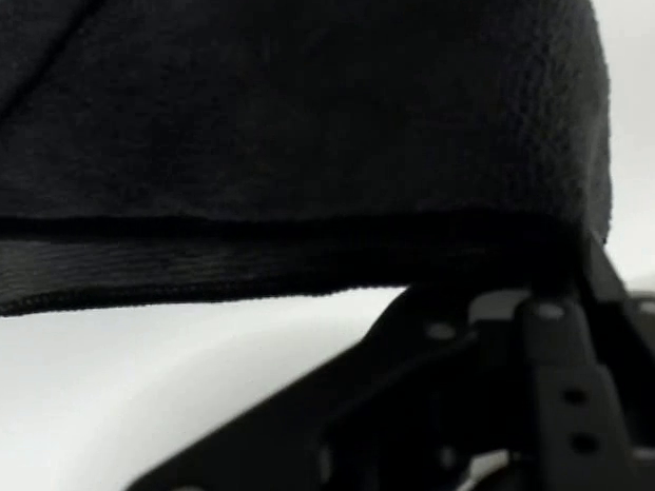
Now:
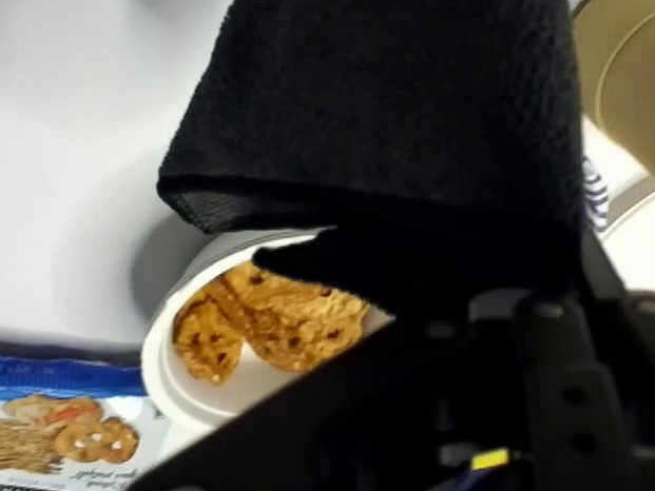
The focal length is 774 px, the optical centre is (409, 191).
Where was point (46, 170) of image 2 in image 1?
[62, 375]
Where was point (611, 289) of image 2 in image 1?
on the gripper
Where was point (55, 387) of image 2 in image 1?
out of view
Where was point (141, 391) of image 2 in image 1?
out of view
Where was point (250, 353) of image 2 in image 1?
out of view
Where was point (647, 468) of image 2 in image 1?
on the gripper
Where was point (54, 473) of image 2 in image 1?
out of view
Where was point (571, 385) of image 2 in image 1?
on the gripper
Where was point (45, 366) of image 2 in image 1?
out of view
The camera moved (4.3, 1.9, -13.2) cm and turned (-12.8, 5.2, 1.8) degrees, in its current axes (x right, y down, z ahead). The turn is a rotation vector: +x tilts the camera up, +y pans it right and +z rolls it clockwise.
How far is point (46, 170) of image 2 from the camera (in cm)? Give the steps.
Same point in image 1: (62, 375)
Lens distortion: small
With the camera's turn undone = (62, 375) rotated by (12.8, -5.2, -1.8) degrees = (-11, 215)
Shift in x = -11 - 46 = -57 px
Pixels from centre = -11 - 409 = -420 px
Depth = (focal length * move right - pixels from centre * move ahead) / shift = (774 * 4.3 - (-420) * (-13.2)) / (-57) = (3328.2 - 5544) / (-57) = -2215.8 / (-57) = 38.9 cm
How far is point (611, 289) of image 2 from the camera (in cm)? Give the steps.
Same point in image 1: it moves with the camera, so can't triangulate
Depth by eye ≈ 13.8 cm
